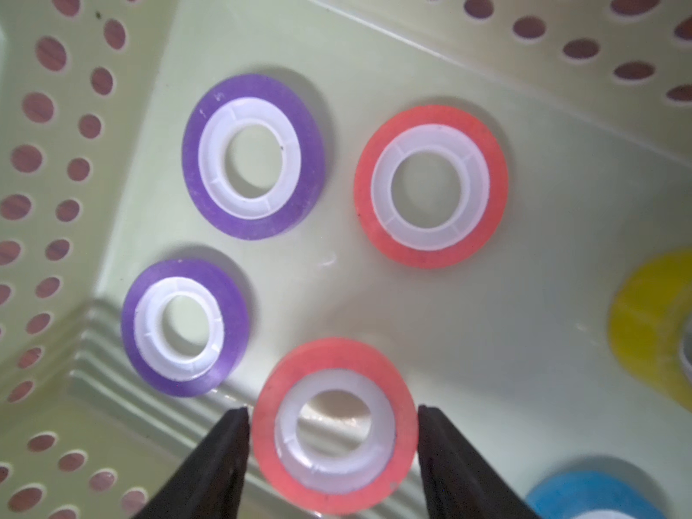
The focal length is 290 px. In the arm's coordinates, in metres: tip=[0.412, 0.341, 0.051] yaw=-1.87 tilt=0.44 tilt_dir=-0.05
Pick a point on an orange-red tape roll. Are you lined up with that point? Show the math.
Orange-red tape roll: at (341, 355)
Spot straight below the gripper: (339, 387)
Offset right in the picture: about 0.002 m
Offset up in the picture: about 0.023 m
Picture right, in the arm's axes = (cos(yaw), sin(yaw)) = (cos(-1.87), sin(-1.87)) = (-0.295, -0.956)
Picture up, in the arm's axes = (-sin(yaw), cos(yaw)) = (0.956, -0.295)
Move = offset right * picture right + offset up * picture up = 0.002 * (-0.295, -0.956) + 0.023 * (0.956, -0.295) = (0.021, -0.009) m
New position = tip + move = (0.412, 0.341) + (0.021, -0.009) = (0.433, 0.332) m
Distance to move = sqrt(0.021^2 + (-0.009)^2) = 0.023 m
Lined up (within 0.02 m)? 0.023 >= 0.02, so no
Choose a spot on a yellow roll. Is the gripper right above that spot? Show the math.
Yellow roll: at (647, 314)
Spot straight below the gripper: (339, 387)
Offset right in the picture: about 0.102 m
Offset up in the picture: about 0.036 m
Picture right, in the arm's axes = (cos(yaw), sin(yaw)) = (cos(-1.87), sin(-1.87)) = (-0.295, -0.956)
Picture up, in the arm's axes = (-sin(yaw), cos(yaw)) = (0.956, -0.295)
Move = offset right * picture right + offset up * picture up = 0.102 * (-0.295, -0.956) + 0.036 * (0.956, -0.295) = (0.004, -0.108) m
New position = tip + move = (0.412, 0.341) + (0.004, -0.108) = (0.416, 0.233) m
Distance to move = sqrt(0.004^2 + (-0.108)^2) = 0.108 m
Lined up (within 0.02 m)? 0.108 >= 0.02, so no
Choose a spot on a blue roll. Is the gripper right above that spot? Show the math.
Blue roll: at (584, 489)
Spot straight below the gripper: (339, 387)
Offset right in the picture: about 0.095 m
Offset up in the picture: about -0.031 m
Picture right, in the arm's axes = (cos(yaw), sin(yaw)) = (cos(-1.87), sin(-1.87)) = (-0.295, -0.956)
Picture up, in the arm's axes = (-sin(yaw), cos(yaw)) = (0.956, -0.295)
Move = offset right * picture right + offset up * picture up = 0.095 * (-0.295, -0.956) + (-0.031) * (0.956, -0.295) = (-0.058, -0.082) m
New position = tip + move = (0.412, 0.341) + (-0.058, -0.082) = (0.354, 0.259) m
Distance to move = sqrt((-0.058)^2 + (-0.082)^2) = 0.100 m
Lined up (within 0.02 m)? 0.100 >= 0.02, so no
